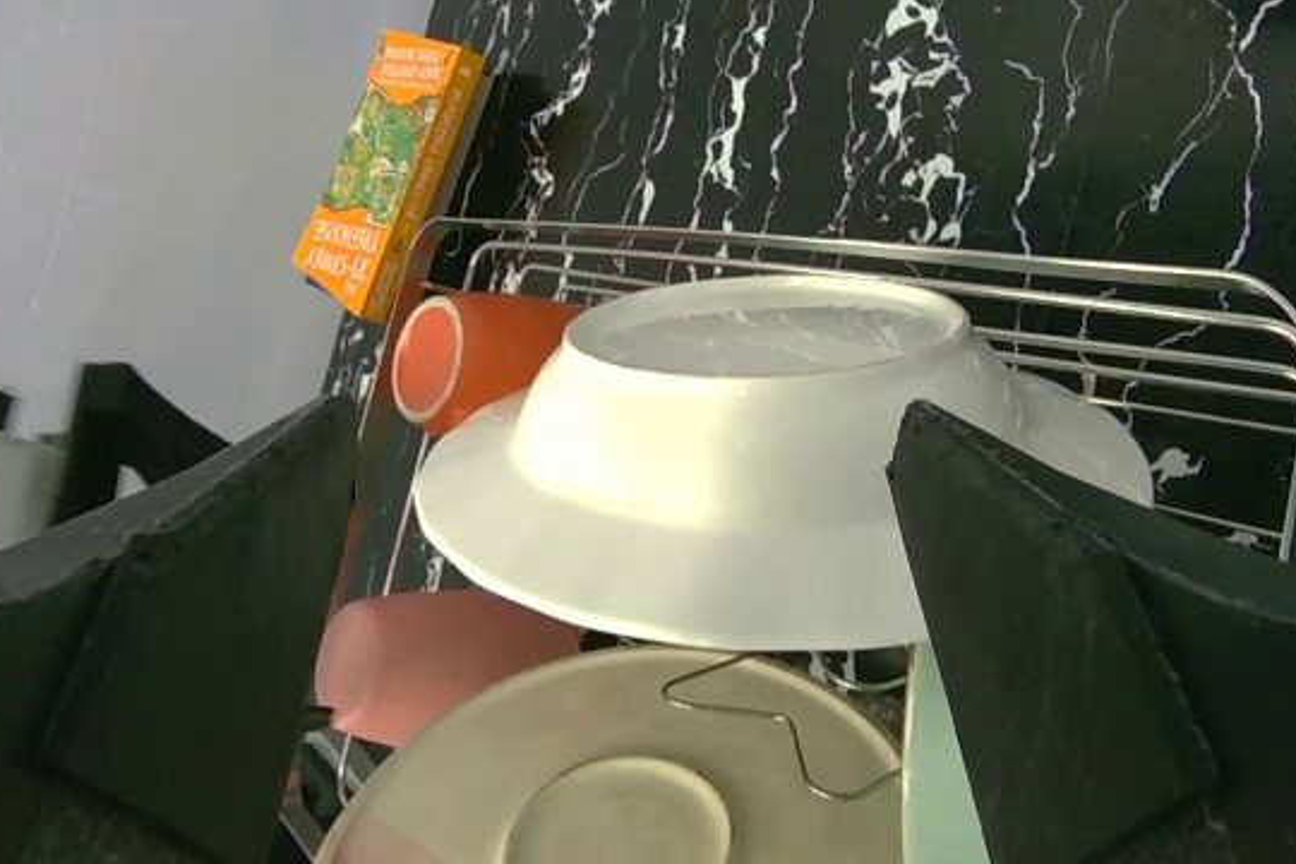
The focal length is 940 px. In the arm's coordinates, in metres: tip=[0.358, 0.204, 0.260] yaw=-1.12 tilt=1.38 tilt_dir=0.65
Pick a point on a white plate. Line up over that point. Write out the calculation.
White plate: at (572, 762)
Where the gripper would land: (1172, 568)
Gap right in the picture ≈ -0.169 m
Gap up in the picture ≈ -0.056 m
Picture right, in the arm's axes = (cos(yaw), sin(yaw)) = (cos(-1.12), sin(-1.12)) = (0.436, -0.900)
Picture up, in the arm's axes = (-sin(yaw), cos(yaw)) = (0.900, 0.436)
Move = gap right × picture right + gap up × picture up = -0.169 × (0.436, -0.900) + (-0.056) × (0.900, 0.436) = (-0.124, 0.128) m
Goal = tip + move = (0.358, 0.204) + (-0.124, 0.128) = (0.234, 0.332) m
Distance to move = √((-0.124)² + 0.128²) = 0.178 m
Lined up before the move (within 0.02 m)? 0.178 ≥ 0.02, so no
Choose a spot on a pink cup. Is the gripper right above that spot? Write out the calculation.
Pink cup: at (406, 654)
Where the gripper would land: (1172, 568)
Gap right in the picture ≈ -0.276 m
Gap up in the picture ≈ -0.015 m
Picture right, in the arm's axes = (cos(yaw), sin(yaw)) = (cos(-1.12), sin(-1.12)) = (0.436, -0.900)
Picture up, in the arm's axes = (-sin(yaw), cos(yaw)) = (0.900, 0.436)
Move = gap right × picture right + gap up × picture up = -0.276 × (0.436, -0.900) + (-0.015) × (0.900, 0.436) = (-0.134, 0.242) m
Goal = tip + move = (0.358, 0.204) + (-0.134, 0.242) = (0.224, 0.446) m
Distance to move = √((-0.134)² + 0.242²) = 0.277 m
Lined up (within 0.02 m)? 0.277 ≥ 0.02, so no
